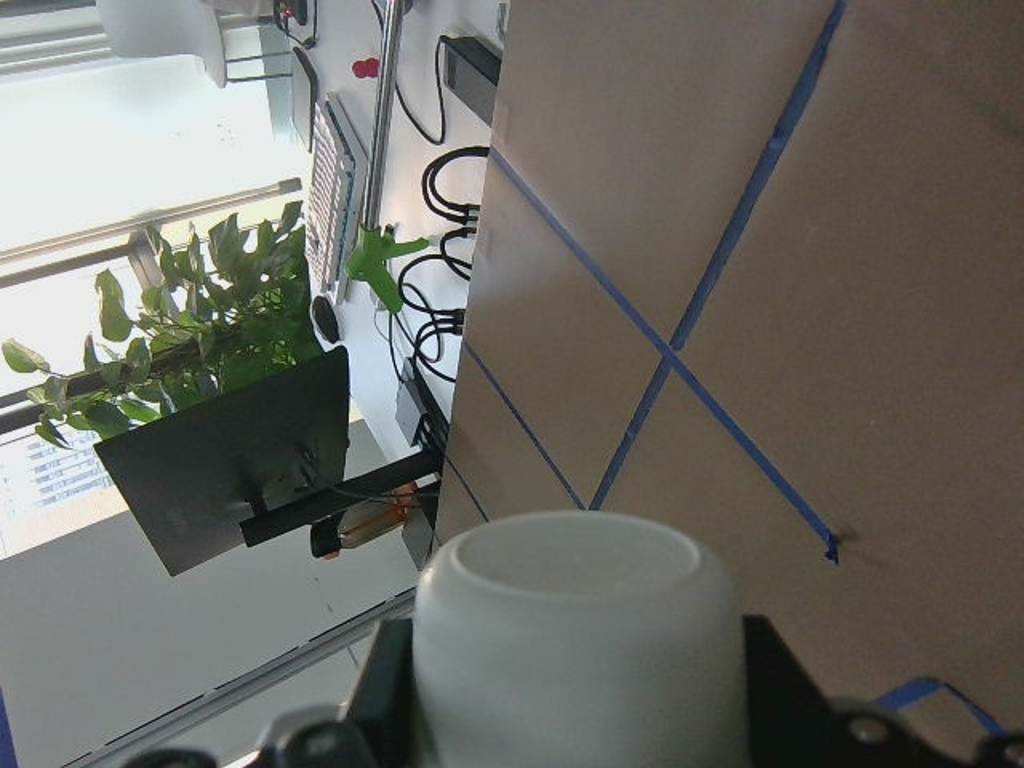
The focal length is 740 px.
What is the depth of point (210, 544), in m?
1.18
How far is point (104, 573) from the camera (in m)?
2.37
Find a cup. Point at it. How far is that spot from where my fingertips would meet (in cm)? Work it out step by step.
Where the fingertips would meet: pixel (570, 651), depth ≈ 16.0 cm
Cup: pixel (578, 636), depth ≈ 10.9 cm
Forward = object depth − fingertip depth = 10.9 − 16.0 = -5.1 cm
Right of the fingertips ≈ -0.3 cm
Down from the fingertips ≈ -2.1 cm
Total distance = √(forward² + right² + down²) = √((-5.1)² + (-0.3)² + (-2.1)²) = 5.5 cm
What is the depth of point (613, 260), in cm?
51.8
